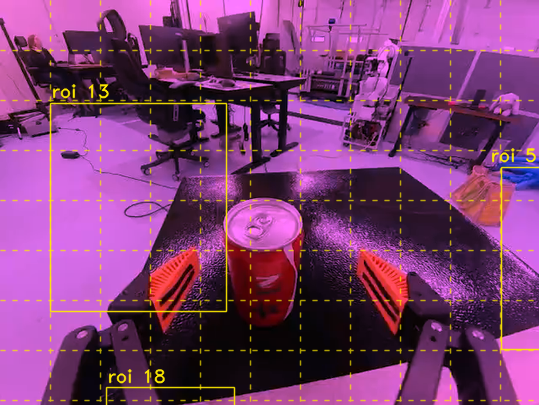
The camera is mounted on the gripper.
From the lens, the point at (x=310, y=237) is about 28.6 centimetres away.
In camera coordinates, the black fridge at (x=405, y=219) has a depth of 31.6 centimetres.
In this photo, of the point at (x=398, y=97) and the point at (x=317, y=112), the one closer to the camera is the point at (x=398, y=97).
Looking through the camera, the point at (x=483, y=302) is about 20.7 centimetres away.
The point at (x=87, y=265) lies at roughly 115.5 centimetres from the camera.
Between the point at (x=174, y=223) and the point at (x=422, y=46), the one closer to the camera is the point at (x=174, y=223).
